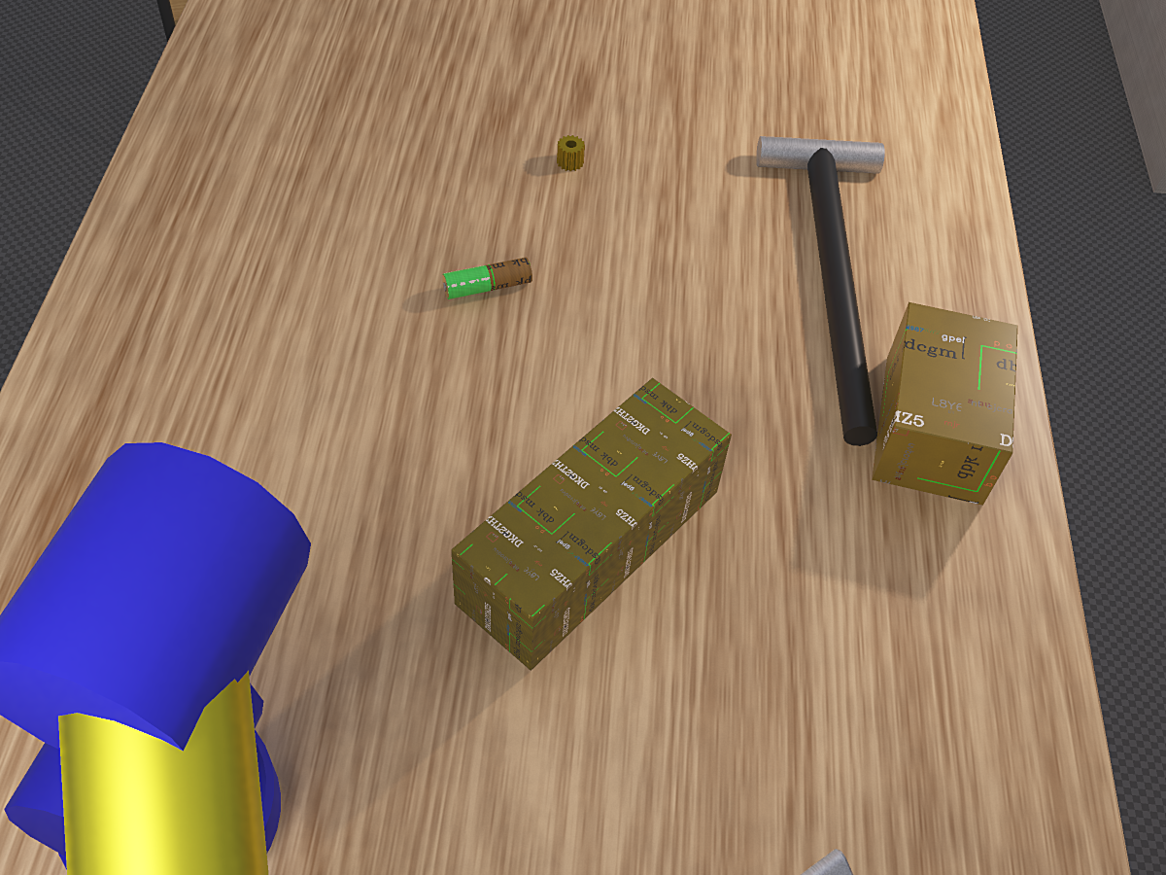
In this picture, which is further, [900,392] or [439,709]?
[900,392]

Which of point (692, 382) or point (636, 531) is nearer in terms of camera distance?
point (636, 531)

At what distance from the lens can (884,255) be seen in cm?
104.4

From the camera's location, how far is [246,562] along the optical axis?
0.48 meters

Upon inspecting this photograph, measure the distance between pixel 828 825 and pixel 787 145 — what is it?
60.0cm

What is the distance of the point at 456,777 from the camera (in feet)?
2.46

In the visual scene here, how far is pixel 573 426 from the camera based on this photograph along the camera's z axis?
91.7 cm

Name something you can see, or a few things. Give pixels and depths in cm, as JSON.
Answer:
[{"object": "hammer", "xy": [835, 262], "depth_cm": 100.0}]

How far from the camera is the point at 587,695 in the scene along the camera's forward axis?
31.03 inches

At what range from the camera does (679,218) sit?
105.7 centimetres

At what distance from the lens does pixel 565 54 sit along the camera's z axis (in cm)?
118.5

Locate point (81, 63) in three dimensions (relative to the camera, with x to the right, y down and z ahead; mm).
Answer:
(-1067, -794, 2599)

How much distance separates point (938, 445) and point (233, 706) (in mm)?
551

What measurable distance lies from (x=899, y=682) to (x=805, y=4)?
2.479ft

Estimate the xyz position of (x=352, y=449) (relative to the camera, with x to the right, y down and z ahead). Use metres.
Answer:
(-0.169, 0.009, 0.893)

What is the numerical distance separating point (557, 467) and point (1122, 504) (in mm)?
1561

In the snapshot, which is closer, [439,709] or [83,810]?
[83,810]

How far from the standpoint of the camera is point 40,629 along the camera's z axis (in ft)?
1.43
